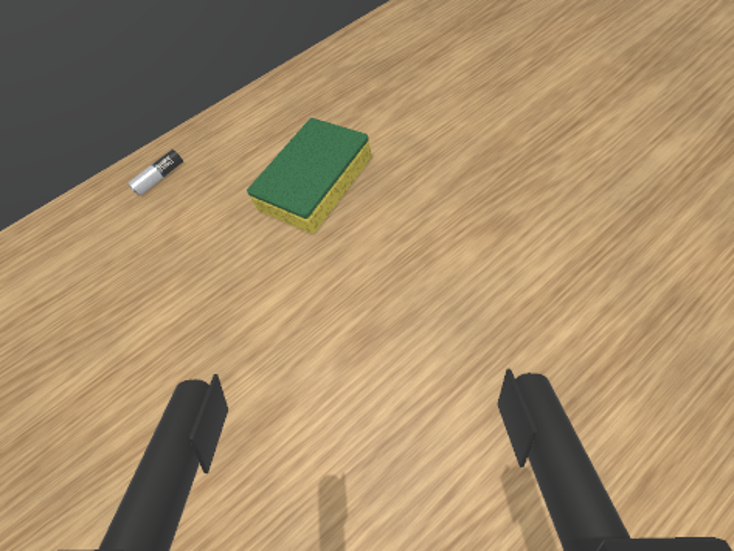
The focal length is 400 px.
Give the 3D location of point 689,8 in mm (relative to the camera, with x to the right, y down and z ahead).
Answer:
(309, -256, 378)

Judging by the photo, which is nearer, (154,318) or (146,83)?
(154,318)

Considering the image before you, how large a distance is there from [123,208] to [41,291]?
91 mm

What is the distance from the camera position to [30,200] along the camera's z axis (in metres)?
0.66

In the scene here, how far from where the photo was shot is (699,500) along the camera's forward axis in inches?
7.62

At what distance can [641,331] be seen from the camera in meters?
0.24

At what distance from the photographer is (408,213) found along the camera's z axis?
11.94 inches

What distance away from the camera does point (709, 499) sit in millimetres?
193

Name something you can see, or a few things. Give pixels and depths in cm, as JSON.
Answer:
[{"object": "sponge", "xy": [311, 174], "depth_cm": 30.2}, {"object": "battery", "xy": [155, 173], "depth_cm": 35.1}]

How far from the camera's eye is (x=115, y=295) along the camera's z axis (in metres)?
0.30

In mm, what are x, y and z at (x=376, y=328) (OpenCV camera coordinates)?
(6, 35, 260)

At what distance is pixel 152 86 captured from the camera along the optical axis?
0.67 meters

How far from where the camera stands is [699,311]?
23.7 cm

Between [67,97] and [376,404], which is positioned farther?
[67,97]

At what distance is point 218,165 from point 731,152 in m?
0.41

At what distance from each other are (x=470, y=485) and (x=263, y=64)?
80.4 cm

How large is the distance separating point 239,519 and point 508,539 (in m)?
0.14

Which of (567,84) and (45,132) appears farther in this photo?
(45,132)
